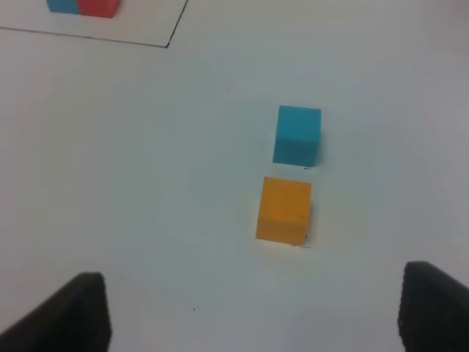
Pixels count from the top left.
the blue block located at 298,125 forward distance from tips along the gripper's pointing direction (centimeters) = 29
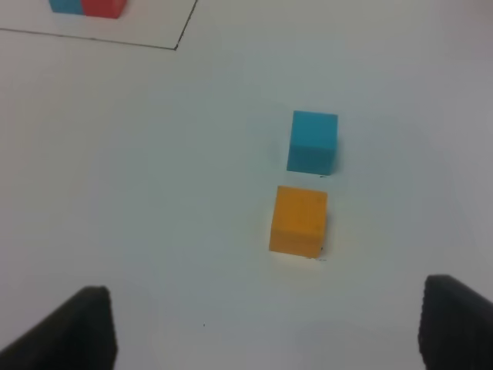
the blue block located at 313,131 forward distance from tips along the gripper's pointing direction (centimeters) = 28
